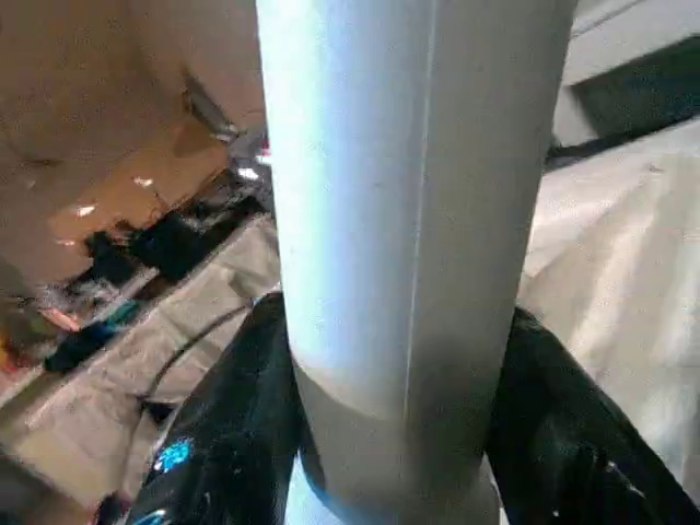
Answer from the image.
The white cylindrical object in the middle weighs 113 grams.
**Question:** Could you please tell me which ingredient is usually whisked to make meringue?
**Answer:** Egg whites, with sugar.

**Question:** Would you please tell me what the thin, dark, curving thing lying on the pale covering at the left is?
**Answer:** It looks like a cable or cord.

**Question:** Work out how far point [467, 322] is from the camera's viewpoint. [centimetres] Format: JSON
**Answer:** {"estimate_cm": 6.2}

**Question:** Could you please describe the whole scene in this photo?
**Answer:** A smooth white cylindrical object fills the middle of the view, with glossy black gripper fingers on either side of it. Behind it are pale, wrinkled coverings and a dark cable. A blurry jumble of items lies off to the left against a brownish background.

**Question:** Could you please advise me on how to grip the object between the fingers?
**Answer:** Firmly and evenly from both sides.

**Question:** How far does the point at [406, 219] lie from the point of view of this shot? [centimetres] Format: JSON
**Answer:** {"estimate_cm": 5.3}

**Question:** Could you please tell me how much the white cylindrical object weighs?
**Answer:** 113 grams

